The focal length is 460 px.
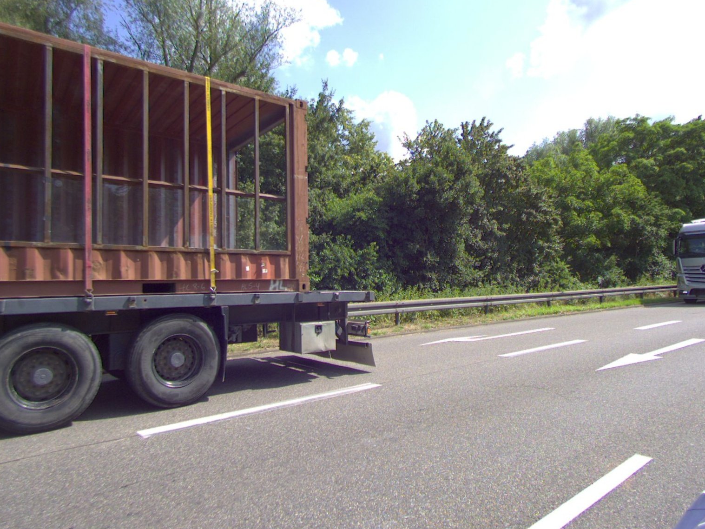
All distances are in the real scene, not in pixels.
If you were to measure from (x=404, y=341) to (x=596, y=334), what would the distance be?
4445 mm

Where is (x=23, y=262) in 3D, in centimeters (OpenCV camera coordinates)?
(-317, -2, 441)

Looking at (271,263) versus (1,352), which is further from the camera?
(271,263)

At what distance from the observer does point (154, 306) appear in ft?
16.7

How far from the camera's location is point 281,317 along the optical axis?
6.70m

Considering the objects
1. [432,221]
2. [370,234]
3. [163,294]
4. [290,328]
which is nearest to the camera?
[163,294]

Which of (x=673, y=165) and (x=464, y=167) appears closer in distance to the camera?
(x=464, y=167)

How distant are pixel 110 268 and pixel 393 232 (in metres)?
13.2

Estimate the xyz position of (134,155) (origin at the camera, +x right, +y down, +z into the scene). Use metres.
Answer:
(-3.46, -1.65, 7.28)

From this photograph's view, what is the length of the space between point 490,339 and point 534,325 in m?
3.49

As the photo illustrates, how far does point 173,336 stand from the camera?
5225 mm

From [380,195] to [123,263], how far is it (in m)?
15.9

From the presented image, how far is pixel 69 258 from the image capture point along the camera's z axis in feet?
15.2

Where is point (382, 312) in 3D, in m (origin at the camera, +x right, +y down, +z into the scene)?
(0.79, 1.20, 11.98)

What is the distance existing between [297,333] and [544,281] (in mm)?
18654

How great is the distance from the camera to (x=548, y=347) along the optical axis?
885 centimetres

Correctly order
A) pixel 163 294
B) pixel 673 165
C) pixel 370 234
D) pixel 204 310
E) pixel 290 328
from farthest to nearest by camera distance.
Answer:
pixel 673 165 > pixel 370 234 > pixel 290 328 > pixel 204 310 > pixel 163 294

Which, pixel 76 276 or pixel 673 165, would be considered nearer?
pixel 76 276

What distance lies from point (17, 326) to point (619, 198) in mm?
34169

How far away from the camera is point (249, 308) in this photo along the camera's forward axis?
6.42 meters

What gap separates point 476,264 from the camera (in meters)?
19.9

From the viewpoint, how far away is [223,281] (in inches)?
220

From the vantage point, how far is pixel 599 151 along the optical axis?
40010 millimetres
